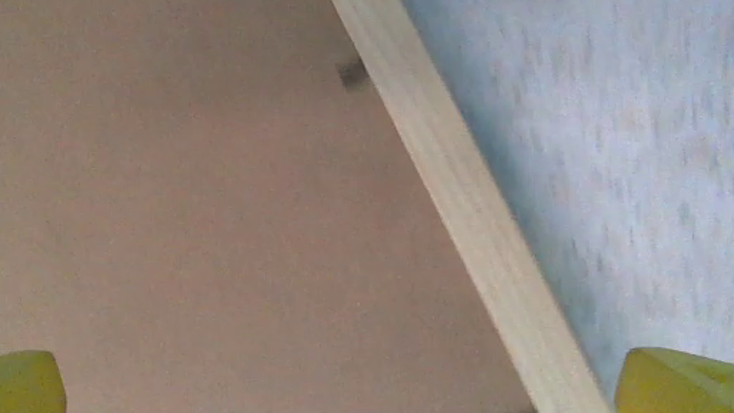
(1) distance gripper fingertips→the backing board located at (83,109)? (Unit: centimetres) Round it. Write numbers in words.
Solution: Sixteen centimetres.
